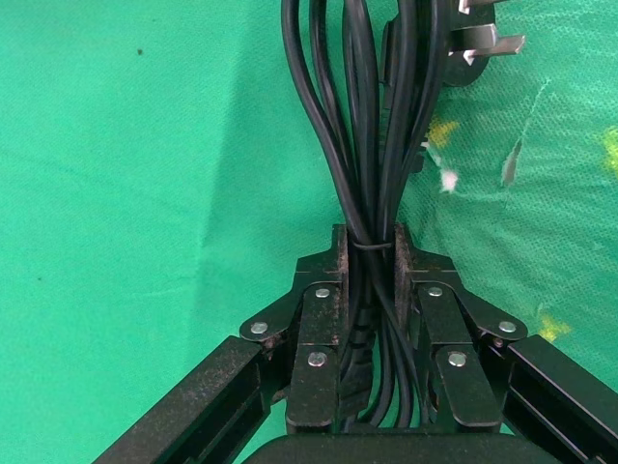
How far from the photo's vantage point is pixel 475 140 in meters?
0.154

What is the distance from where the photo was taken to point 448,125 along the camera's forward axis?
0.157 meters

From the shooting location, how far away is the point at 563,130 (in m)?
0.143

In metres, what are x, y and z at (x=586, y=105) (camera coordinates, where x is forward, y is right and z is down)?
(0.139, 0.098, -0.044)

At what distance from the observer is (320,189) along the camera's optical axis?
17.4 centimetres

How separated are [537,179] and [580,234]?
2.6 cm

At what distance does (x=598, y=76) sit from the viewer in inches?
5.38

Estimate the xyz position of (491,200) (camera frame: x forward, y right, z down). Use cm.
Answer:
(15.6, 7.0, -1.2)

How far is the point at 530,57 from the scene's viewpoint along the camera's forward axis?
0.144 metres

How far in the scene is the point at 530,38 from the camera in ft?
0.469

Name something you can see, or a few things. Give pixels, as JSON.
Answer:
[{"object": "plug", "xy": [475, 43]}]

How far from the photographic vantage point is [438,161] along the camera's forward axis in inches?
6.32

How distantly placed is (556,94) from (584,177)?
3.1 cm

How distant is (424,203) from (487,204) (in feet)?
0.079
